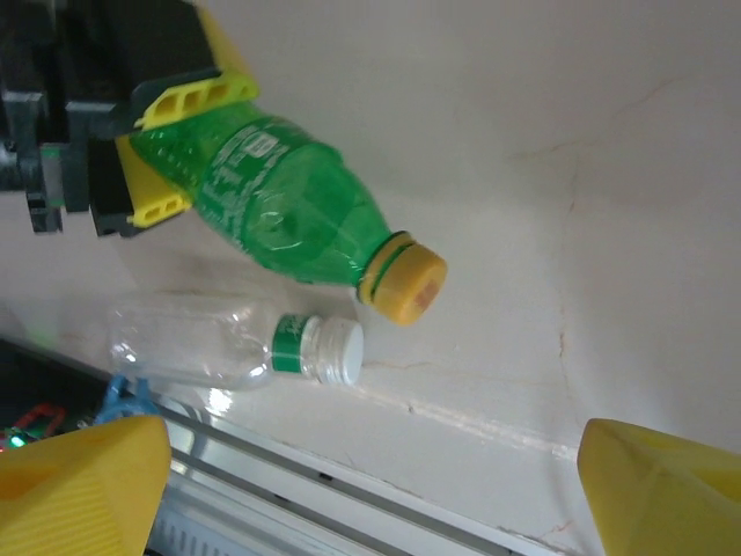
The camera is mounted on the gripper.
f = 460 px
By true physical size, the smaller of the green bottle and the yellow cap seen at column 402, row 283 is the yellow cap.
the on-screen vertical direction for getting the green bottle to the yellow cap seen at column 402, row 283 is down
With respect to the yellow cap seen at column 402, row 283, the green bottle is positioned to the left in the frame.
